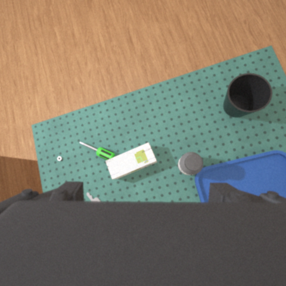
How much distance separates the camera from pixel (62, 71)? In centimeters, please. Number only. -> 123.4
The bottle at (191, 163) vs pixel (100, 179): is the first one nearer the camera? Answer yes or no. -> Yes.
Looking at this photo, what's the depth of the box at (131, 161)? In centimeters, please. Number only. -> 43.6
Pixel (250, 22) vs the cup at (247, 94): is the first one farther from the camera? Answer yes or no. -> Yes.
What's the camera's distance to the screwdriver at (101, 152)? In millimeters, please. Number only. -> 468
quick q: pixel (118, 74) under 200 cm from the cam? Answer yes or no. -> Yes.
